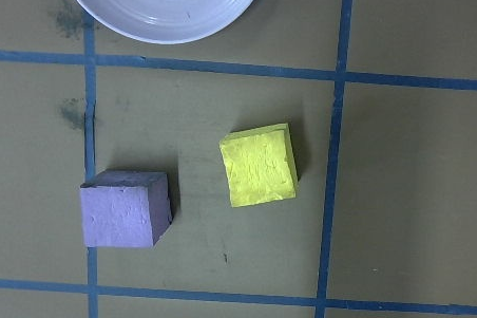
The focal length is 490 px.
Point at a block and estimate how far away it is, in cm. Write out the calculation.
Location: (126, 212)
Edge pixels: (81, 208), (169, 208)
Span in the image = 169 - 81 = 88 px
True span: about 7.9 cm
Distance from the camera = focal length * true span / span in the image = 490 * 7.9 / 88 = 44.0 cm
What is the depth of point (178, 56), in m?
0.465
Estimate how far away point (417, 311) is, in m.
0.519
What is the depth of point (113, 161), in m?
0.484
